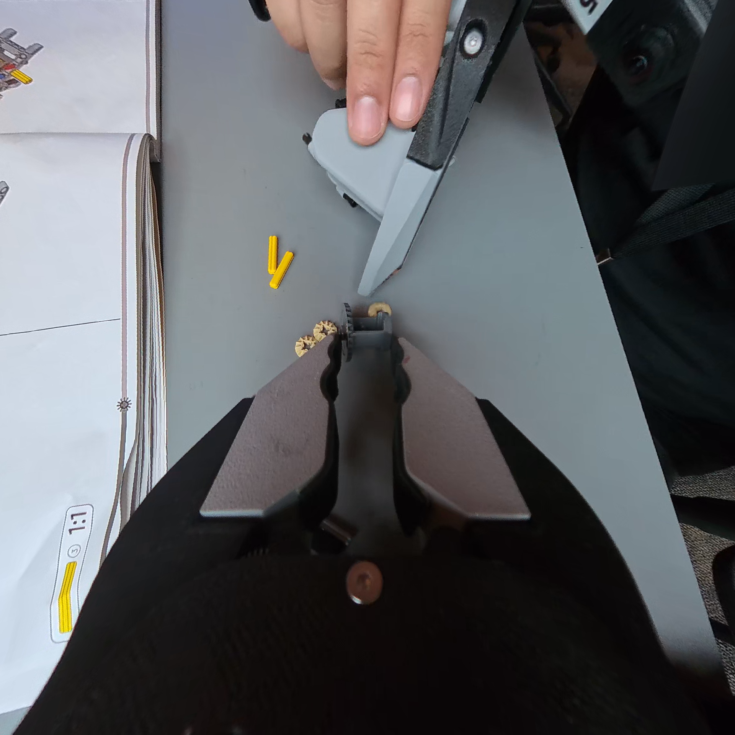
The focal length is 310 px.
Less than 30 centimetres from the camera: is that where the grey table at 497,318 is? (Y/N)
Y
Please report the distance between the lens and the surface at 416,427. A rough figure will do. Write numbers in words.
Eight centimetres
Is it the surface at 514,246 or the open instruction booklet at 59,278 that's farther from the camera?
The surface at 514,246
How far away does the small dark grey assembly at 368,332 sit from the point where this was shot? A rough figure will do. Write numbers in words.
Fourteen centimetres
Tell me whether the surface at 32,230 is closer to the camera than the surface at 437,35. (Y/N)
N
